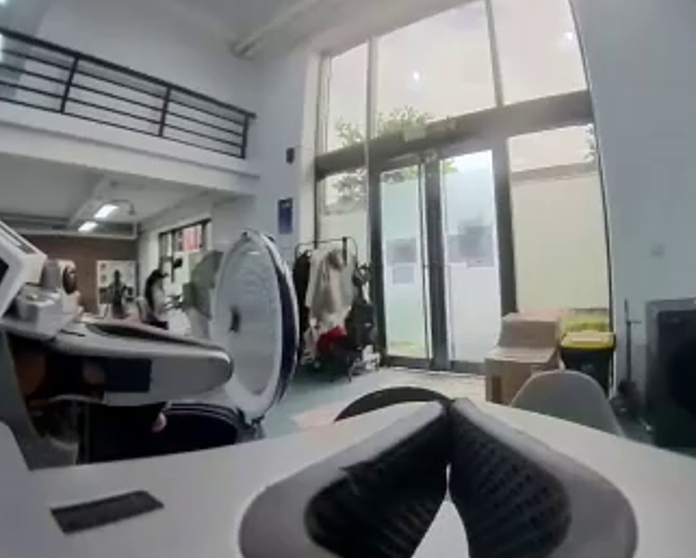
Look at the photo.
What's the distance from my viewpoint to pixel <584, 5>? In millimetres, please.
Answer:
2279mm
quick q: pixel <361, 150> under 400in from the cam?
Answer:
Yes
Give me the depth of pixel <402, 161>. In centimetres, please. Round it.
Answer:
428cm
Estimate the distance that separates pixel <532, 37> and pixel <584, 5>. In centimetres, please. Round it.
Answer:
76cm
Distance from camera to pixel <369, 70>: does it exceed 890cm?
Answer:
No
